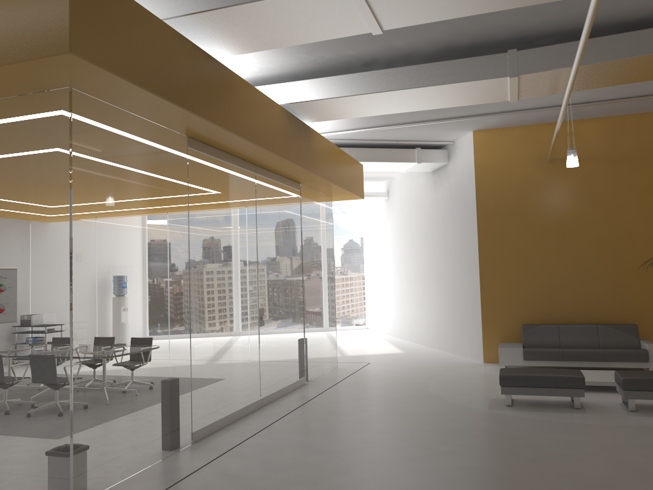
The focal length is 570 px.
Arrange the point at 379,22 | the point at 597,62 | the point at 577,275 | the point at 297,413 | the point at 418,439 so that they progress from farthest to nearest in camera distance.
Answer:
the point at 577,275 > the point at 297,413 > the point at 597,62 > the point at 418,439 > the point at 379,22

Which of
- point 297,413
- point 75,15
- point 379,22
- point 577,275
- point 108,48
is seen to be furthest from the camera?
point 577,275

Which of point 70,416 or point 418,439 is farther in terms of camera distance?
point 418,439

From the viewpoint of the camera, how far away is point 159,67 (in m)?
4.86

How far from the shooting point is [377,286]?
17586 millimetres

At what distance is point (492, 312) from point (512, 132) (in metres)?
3.48

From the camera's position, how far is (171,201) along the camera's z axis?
5805 mm

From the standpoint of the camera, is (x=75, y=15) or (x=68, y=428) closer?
(x=75, y=15)

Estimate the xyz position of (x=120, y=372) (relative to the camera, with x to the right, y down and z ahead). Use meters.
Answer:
(-1.80, 1.11, 4.93)

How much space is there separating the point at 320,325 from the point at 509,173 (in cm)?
464

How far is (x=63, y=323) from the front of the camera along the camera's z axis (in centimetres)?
442

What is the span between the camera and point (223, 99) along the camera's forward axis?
233 inches

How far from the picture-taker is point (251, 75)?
7.74 metres

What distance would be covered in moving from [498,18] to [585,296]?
6.03m

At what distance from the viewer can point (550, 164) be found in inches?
418

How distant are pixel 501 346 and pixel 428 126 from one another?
4.23m

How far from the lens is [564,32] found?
6.67 meters

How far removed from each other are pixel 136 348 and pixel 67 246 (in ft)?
3.95

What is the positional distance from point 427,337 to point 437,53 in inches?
314

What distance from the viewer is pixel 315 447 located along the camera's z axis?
5696 mm

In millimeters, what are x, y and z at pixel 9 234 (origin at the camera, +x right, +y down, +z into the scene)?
(-2597, -86, 4638)

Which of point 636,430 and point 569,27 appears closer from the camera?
point 636,430

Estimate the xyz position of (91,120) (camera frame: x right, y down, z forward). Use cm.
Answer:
(-197, -104, 474)
